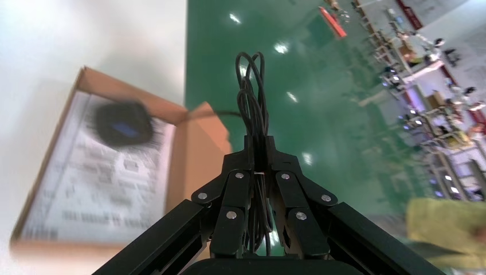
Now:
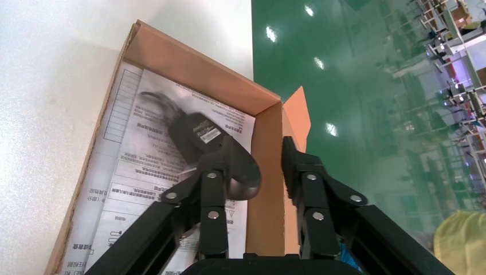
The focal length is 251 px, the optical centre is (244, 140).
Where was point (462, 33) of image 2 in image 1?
[411, 66]
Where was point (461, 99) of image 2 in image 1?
[418, 123]
